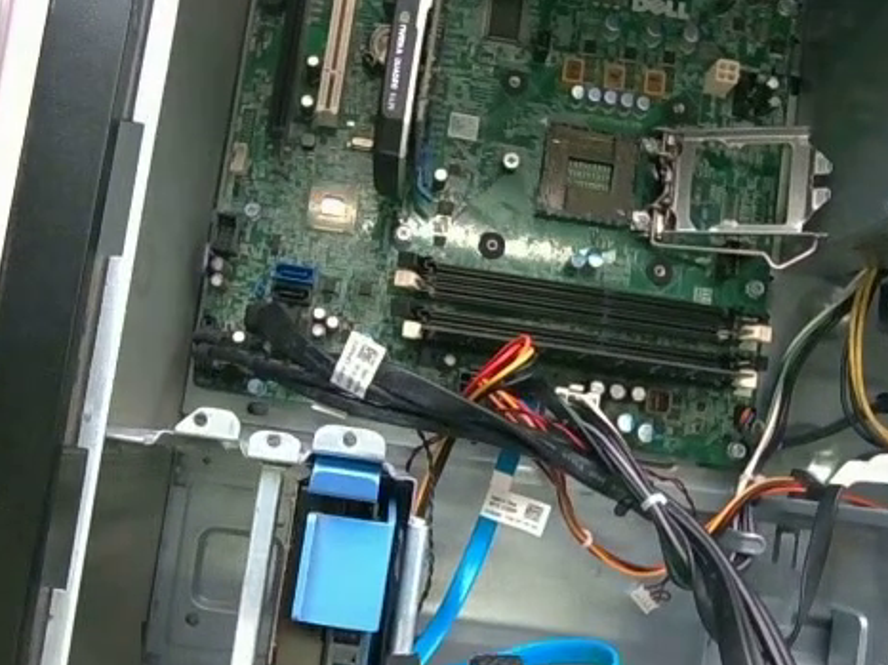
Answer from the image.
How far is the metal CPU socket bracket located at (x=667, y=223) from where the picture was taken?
13.1 in
